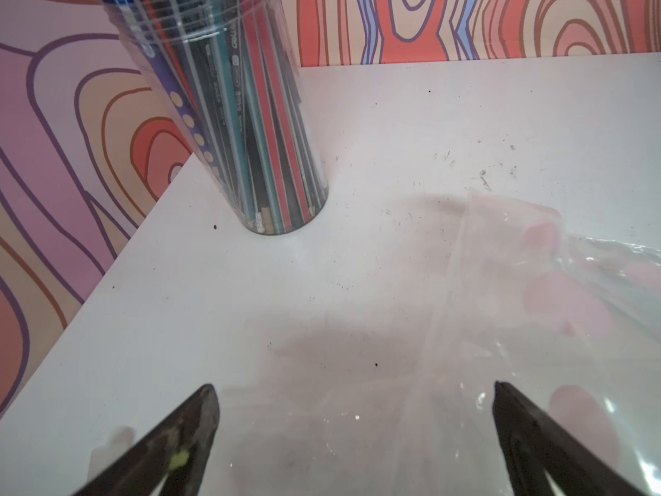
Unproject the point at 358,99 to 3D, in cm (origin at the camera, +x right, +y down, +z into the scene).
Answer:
(3.5, -16.8, 33.2)

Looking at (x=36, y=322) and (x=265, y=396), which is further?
(x=36, y=322)

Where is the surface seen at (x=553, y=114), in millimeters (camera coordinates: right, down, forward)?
(225, -126, 260)

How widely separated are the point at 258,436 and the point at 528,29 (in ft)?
1.608

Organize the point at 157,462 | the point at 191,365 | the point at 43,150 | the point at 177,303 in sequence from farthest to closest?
1. the point at 43,150
2. the point at 177,303
3. the point at 191,365
4. the point at 157,462

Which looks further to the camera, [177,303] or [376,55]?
[376,55]

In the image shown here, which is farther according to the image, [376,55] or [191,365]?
[376,55]

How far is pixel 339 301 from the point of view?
0.636ft

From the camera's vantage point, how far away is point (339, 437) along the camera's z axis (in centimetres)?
15.2

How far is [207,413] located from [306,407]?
82mm

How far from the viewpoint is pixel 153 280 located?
0.775 feet

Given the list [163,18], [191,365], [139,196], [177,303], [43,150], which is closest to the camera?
[163,18]

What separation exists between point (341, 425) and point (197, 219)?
0.671ft

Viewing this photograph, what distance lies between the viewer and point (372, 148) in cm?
27.9

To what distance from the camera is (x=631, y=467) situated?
12.0 centimetres

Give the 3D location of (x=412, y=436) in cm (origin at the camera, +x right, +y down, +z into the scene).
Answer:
(4.4, 9.2, 14.5)

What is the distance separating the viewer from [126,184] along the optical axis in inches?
12.21

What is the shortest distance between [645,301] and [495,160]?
0.465ft

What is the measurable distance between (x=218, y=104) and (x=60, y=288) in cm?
22.7

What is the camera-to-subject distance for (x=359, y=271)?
0.204 metres

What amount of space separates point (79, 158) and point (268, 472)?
0.291m

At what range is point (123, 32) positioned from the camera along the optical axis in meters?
0.136

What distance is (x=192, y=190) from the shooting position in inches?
11.54
